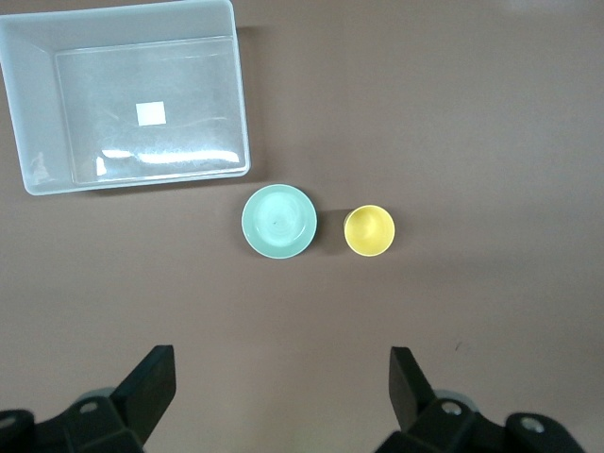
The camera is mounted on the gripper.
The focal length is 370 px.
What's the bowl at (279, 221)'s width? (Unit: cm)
12.5
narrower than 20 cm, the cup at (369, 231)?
yes
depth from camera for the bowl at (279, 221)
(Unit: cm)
62.8
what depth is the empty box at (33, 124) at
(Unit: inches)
21.1
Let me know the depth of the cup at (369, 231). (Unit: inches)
24.2
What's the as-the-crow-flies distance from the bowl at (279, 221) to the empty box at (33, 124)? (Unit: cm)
39.6
